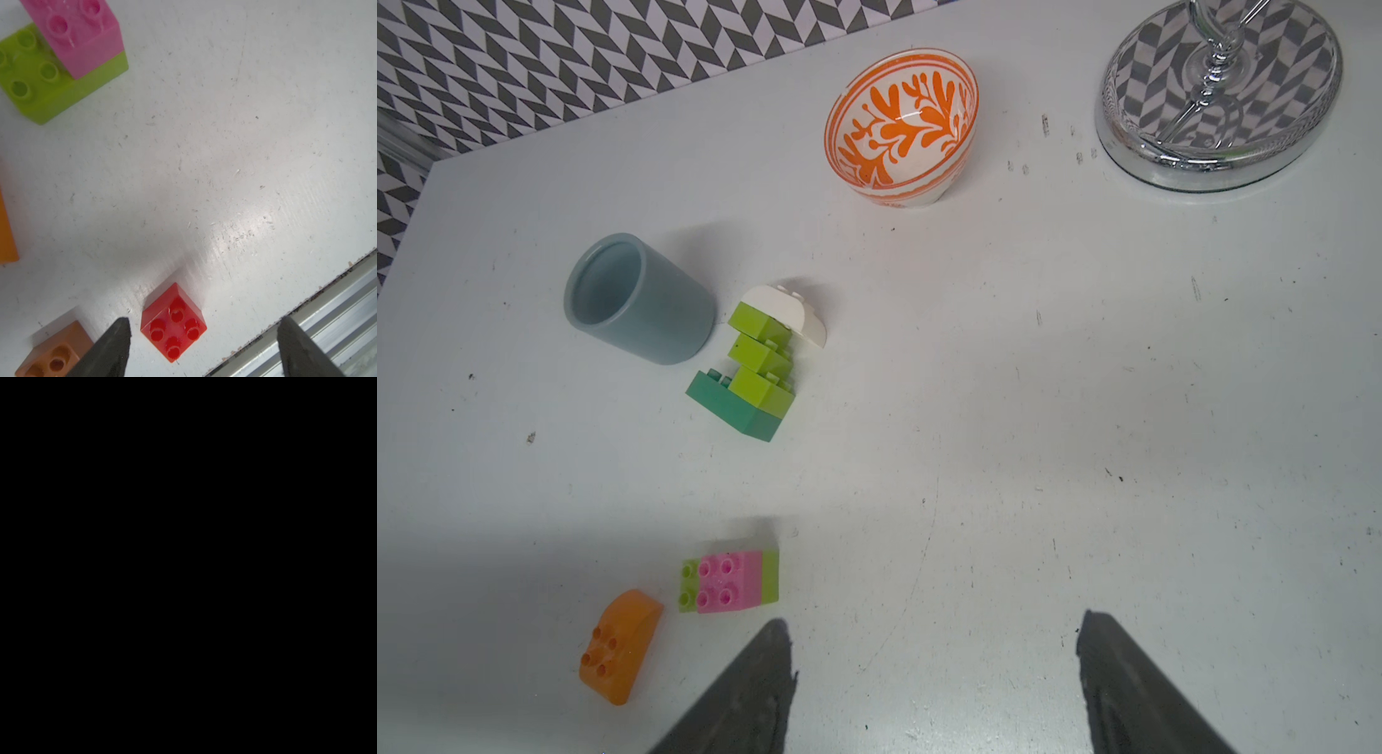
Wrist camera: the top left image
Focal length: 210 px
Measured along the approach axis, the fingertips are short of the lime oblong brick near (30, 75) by 66 millimeters.
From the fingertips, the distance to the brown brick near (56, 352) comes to 87 millimeters.
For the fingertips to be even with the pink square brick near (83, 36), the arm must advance 59 millimeters.
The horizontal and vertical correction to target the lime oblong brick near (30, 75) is 87 millimeters to the left and 94 millimeters up.
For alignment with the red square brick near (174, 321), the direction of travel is left.
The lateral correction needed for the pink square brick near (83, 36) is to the left.
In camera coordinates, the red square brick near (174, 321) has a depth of 131 millimeters.
